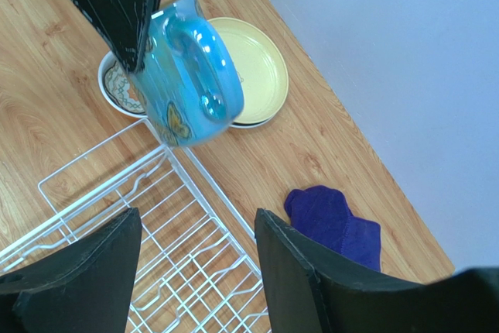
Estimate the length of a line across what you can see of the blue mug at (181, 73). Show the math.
Physical size ≈ 9.8 cm
Edges: (151, 18), (215, 135)
Apparent size = √((215 - 151)² + (135 - 18)²) = 133 px
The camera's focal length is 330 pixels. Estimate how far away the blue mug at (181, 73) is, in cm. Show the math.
Distance = focal length × physical size / apparent size = 330 × 9.8 / 133 = 24.3 cm
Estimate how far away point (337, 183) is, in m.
0.633
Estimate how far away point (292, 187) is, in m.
0.595
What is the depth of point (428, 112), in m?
0.564
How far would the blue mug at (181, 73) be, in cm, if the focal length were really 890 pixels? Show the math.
Distance = focal length × physical size / apparent size = 890 × 9.8 / 133 = 65.6 cm
